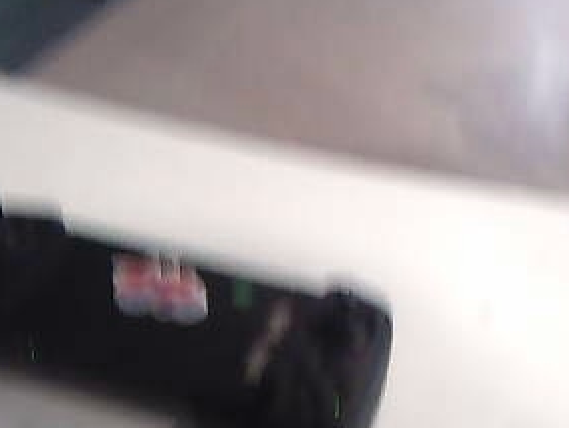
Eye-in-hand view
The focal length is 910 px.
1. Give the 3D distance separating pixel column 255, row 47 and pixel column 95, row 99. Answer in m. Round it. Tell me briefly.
Best guess: 0.5 m.
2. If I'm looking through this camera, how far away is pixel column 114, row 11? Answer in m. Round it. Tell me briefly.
Approximately 2.5 m.
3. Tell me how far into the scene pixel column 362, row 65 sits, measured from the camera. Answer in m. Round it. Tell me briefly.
About 2.3 m from the camera.
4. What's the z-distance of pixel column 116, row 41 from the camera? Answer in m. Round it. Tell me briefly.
Depth: 2.3 m.
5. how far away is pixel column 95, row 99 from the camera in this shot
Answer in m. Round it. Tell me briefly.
2.1 m.
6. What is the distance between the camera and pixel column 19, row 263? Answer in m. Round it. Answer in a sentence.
It's about 0.4 m away.
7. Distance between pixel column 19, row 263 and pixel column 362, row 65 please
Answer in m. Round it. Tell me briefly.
About 1.9 m apart.
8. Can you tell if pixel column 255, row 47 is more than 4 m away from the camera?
no
